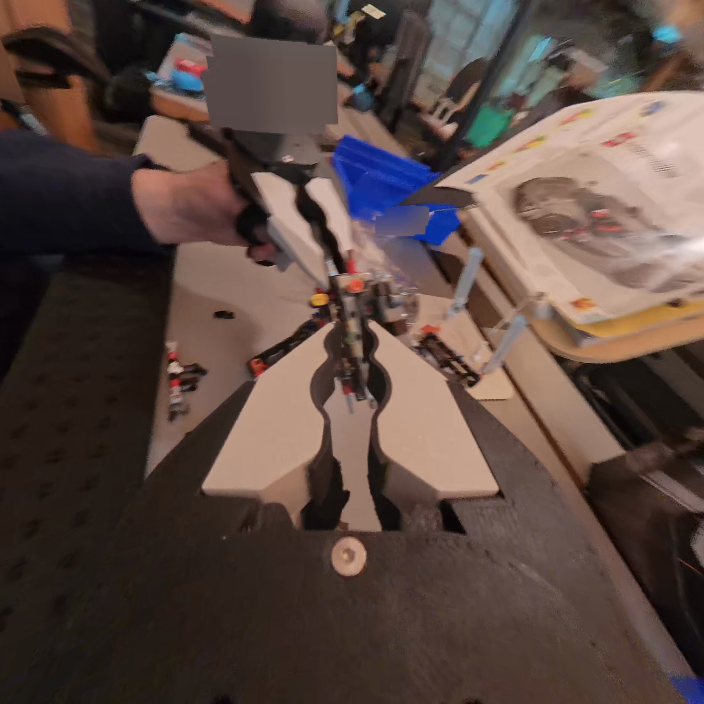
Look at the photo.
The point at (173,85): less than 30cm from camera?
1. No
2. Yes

1

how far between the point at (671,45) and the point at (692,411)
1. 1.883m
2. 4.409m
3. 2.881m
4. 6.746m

4

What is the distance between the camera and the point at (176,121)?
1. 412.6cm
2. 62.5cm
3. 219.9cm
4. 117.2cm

2

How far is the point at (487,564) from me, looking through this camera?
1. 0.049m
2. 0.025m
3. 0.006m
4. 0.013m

1

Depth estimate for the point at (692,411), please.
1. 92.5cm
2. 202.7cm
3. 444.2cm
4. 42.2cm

1

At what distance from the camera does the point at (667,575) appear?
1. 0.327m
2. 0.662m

1

